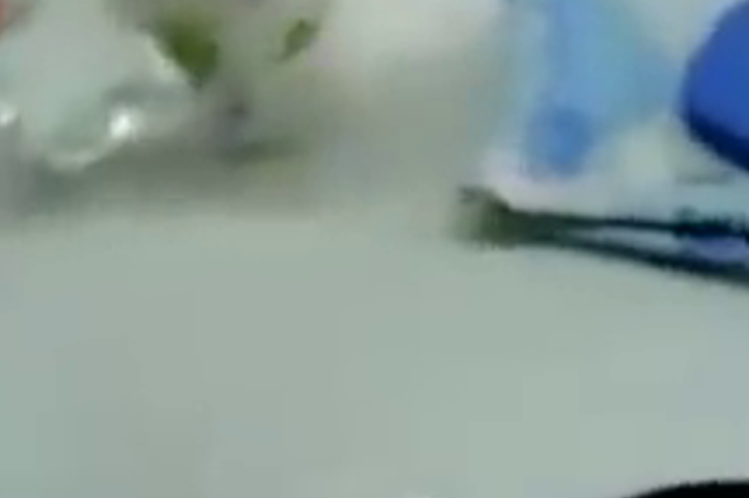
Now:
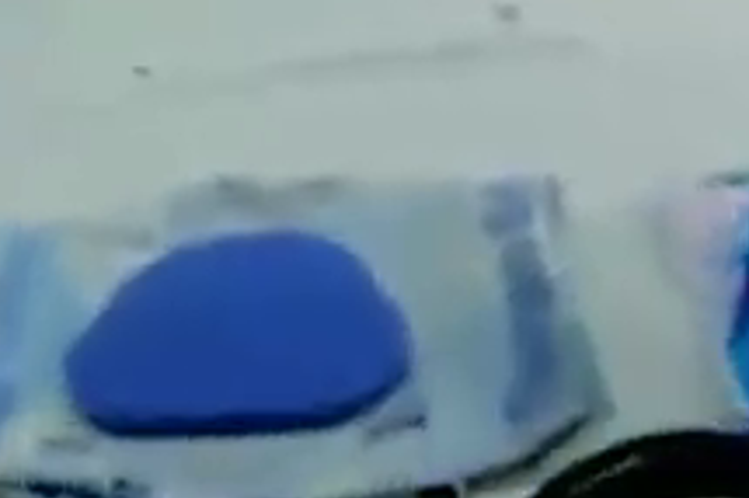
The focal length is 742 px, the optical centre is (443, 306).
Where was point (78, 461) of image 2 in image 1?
[736, 199]
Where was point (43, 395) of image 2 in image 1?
[642, 128]
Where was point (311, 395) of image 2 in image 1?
out of view
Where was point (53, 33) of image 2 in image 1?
out of view
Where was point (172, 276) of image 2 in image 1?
out of view
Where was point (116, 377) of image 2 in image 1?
out of view
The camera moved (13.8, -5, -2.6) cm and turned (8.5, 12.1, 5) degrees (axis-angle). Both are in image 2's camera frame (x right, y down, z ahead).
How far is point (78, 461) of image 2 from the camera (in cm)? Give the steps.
Match in image 1: (736, 199)
Lens distortion: too large to triangulate
Depth by eye ≈ 19.9 cm
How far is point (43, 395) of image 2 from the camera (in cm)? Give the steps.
Match in image 1: (642, 128)
Lens distortion: too large to triangulate
Depth by eye ≈ 21.6 cm
